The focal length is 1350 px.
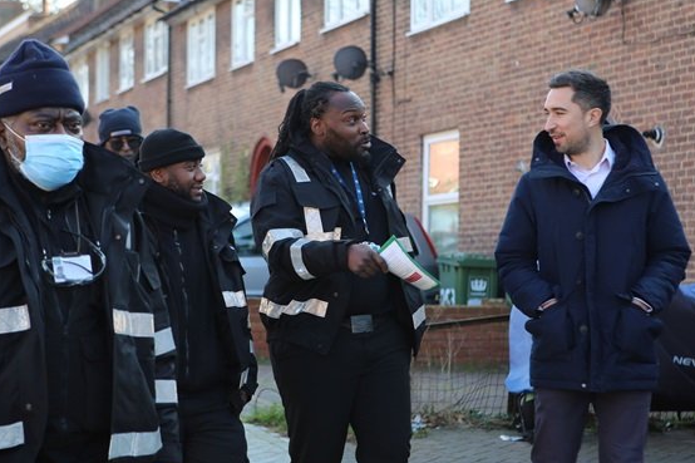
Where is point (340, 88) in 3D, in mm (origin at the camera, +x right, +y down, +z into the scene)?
(-28, -573, 5409)

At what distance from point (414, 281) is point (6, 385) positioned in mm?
1812

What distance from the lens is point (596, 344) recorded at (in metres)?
5.08

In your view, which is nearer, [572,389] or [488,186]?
[572,389]

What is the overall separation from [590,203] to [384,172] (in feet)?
2.74

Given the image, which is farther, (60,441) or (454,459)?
(454,459)

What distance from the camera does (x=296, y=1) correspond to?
24.0 meters

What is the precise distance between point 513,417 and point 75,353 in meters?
6.67

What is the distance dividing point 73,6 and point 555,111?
46.5 metres

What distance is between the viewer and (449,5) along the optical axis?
61.7ft

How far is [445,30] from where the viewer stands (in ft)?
61.4

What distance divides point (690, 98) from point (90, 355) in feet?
36.9

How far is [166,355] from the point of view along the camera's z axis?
3918mm

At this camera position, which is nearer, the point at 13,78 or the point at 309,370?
the point at 13,78

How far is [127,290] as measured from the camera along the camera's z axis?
144 inches

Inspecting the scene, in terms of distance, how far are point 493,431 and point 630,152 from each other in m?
4.80

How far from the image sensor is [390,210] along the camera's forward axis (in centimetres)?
541

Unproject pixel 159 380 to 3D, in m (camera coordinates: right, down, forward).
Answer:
(-0.54, 0.43, 3.86)

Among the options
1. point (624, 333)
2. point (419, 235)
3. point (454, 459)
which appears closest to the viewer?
point (624, 333)

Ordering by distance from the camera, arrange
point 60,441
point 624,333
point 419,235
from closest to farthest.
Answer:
1. point 60,441
2. point 624,333
3. point 419,235

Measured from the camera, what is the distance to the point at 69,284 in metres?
3.57

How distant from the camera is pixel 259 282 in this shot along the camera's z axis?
15478 millimetres

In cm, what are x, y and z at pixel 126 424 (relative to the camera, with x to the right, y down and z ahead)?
(-58, 50, 352)
